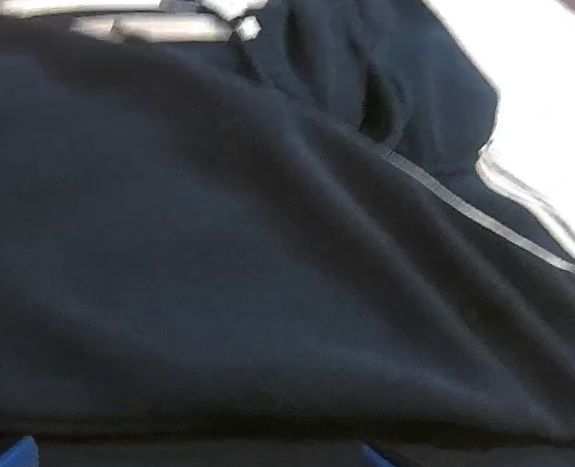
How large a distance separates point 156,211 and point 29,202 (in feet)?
0.173

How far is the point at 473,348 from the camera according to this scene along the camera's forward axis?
0.271 meters

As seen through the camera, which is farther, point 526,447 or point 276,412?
point 526,447

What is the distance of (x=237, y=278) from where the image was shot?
0.731 ft

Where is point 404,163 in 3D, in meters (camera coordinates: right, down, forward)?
(0.070, -0.042, 0.318)

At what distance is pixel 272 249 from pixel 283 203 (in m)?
0.023

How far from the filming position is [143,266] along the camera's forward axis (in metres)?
0.206

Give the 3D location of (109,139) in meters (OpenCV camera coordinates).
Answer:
(-0.077, -0.043, 0.230)

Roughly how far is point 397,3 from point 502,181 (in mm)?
153

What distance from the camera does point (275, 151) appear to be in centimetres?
25.2

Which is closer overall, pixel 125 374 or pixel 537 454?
pixel 125 374

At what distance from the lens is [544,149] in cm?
49.0

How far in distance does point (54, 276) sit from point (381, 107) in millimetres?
218

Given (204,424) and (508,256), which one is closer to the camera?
(204,424)

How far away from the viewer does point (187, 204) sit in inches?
9.12

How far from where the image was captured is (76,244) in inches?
7.74

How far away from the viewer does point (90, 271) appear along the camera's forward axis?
0.194m
